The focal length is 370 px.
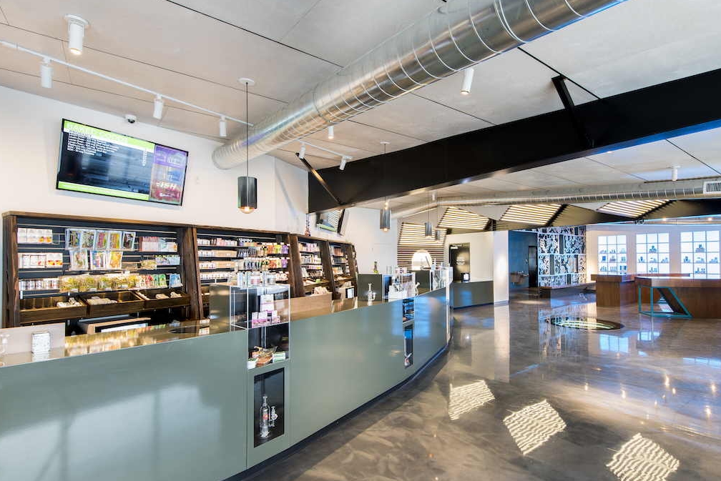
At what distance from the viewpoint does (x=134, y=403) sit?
2337 mm

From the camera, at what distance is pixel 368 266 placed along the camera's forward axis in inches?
481

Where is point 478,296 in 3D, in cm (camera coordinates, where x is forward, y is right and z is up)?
(1288, 432, -204)

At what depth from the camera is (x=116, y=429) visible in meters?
2.25

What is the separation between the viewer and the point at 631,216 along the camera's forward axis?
1180 centimetres

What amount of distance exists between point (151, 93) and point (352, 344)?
148 inches

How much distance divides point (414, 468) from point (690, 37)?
13.5ft

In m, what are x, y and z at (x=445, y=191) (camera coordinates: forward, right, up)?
(10.45, 2.48, 1.41)

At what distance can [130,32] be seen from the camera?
10.7 ft

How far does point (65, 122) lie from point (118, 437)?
14.7 feet

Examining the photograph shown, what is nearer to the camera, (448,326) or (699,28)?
(699,28)

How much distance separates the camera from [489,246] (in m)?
13.6

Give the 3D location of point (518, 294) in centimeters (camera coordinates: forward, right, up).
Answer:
(1630, 736, -253)

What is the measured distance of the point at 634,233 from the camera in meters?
16.4

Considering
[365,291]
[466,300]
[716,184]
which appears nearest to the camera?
[365,291]

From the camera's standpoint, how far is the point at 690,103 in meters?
3.40

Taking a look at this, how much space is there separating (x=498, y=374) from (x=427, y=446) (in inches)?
92.8

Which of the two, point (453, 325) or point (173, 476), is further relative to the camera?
point (453, 325)

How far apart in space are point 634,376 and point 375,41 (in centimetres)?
534

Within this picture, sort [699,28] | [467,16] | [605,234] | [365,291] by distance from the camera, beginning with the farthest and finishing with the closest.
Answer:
[605,234], [365,291], [699,28], [467,16]

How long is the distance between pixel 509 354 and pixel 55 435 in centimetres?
593

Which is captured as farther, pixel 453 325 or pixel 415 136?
pixel 453 325

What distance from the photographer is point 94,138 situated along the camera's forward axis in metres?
5.27
